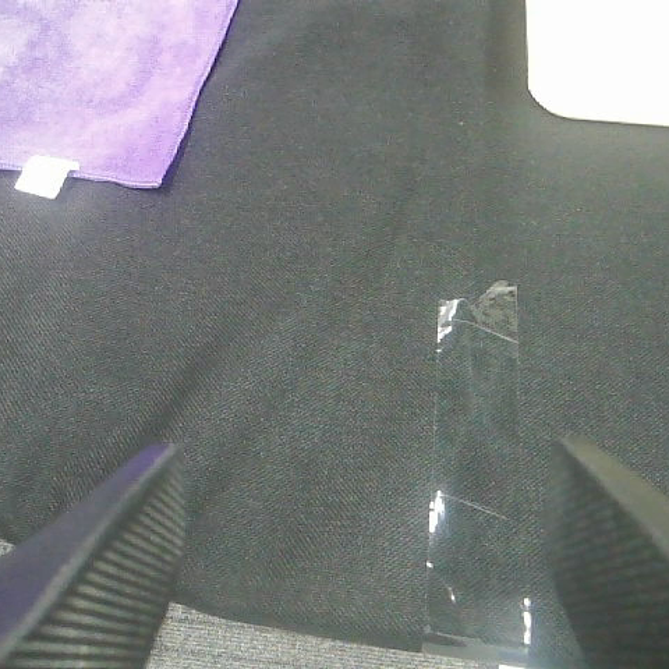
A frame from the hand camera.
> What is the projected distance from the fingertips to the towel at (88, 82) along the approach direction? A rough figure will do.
0.41 m
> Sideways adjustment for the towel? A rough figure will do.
0.18 m left
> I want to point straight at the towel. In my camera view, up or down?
up
